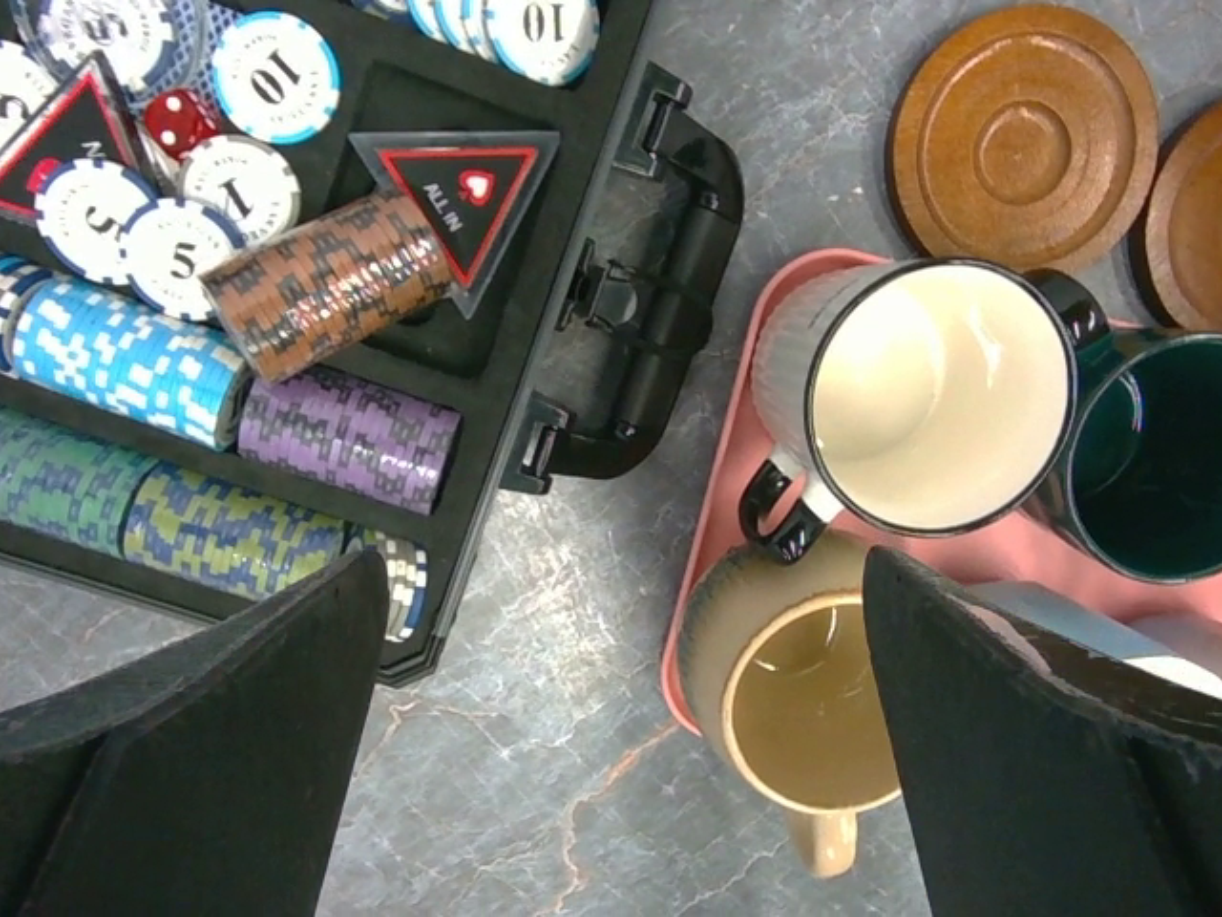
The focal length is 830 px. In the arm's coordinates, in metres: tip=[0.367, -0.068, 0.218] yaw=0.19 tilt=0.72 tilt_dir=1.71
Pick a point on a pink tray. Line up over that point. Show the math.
Pink tray: pixel (1014, 549)
Spot straight below the gripper: (606, 434)
Offset right in the picture: about 0.185 m
Offset up in the picture: about -0.058 m
Picture right, in the arm's axes = (cos(yaw), sin(yaw)) = (cos(0.19), sin(0.19)) = (0.982, 0.189)
Picture up, in the arm's axes = (-sin(yaw), cos(yaw)) = (-0.189, 0.982)
Move = offset right * picture right + offset up * picture up = 0.185 * (0.982, 0.189) + (-0.058) * (-0.189, 0.982) = (0.193, -0.022) m
Goal = tip + move = (0.367, -0.068) + (0.193, -0.022) = (0.560, -0.090) m
Length of the move = sqrt(0.193^2 + (-0.022)^2) = 0.194 m
Lined up to begin with (within 0.02 m)? 0.194 >= 0.02, so no
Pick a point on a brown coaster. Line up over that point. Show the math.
Brown coaster: pixel (1026, 123)
Spot straight below the gripper: (606, 434)
Offset right in the picture: about 0.172 m
Offset up in the picture: about 0.124 m
Picture right, in the arm's axes = (cos(yaw), sin(yaw)) = (cos(0.19), sin(0.19)) = (0.982, 0.189)
Picture up, in the arm's axes = (-sin(yaw), cos(yaw)) = (-0.189, 0.982)
Move = offset right * picture right + offset up * picture up = 0.172 * (0.982, 0.189) + 0.124 * (-0.189, 0.982) = (0.145, 0.154) m
Goal = tip + move = (0.367, -0.068) + (0.145, 0.154) = (0.512, 0.086) m
Length of the move = sqrt(0.145^2 + 0.154^2) = 0.212 m
Lined up to begin with (within 0.02 m)? 0.212 >= 0.02, so no
